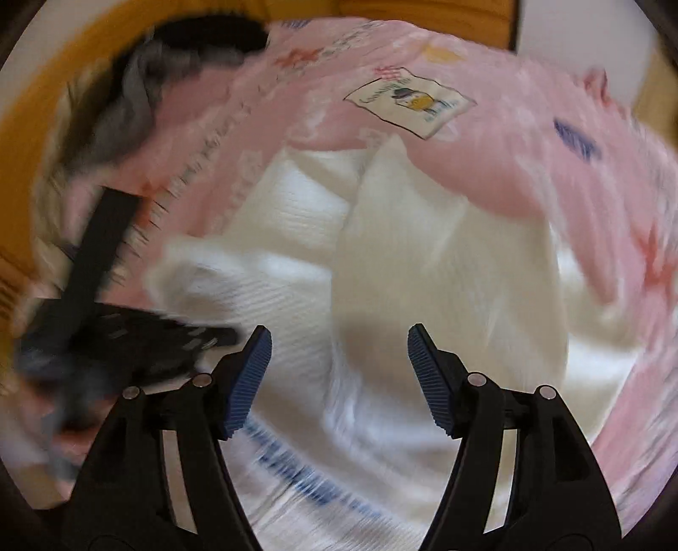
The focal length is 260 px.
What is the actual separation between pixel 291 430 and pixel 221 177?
14.28 inches

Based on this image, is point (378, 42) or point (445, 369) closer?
point (445, 369)

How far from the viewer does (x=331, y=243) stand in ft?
0.90

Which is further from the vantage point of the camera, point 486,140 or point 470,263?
point 486,140

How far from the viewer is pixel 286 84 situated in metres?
0.47

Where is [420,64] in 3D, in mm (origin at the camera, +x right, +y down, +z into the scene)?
(176, -436, 430)

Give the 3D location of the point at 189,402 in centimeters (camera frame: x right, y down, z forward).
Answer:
(-4.7, 4.3, 6.3)

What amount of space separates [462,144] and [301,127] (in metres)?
0.25

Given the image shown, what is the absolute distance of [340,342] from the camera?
22.9cm

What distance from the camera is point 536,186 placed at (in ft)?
0.85

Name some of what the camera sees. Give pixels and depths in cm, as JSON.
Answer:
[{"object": "bed cover", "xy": [529, 169], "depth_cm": 27.2}]

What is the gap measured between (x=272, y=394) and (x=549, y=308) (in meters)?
0.28

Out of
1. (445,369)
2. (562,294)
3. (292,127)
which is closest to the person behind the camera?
(445,369)

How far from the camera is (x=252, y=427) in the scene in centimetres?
20.6

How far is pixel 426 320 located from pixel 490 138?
286 mm

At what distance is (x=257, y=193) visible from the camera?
0.33 metres

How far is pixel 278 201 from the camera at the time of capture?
1.024 ft

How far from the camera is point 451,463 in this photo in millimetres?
162
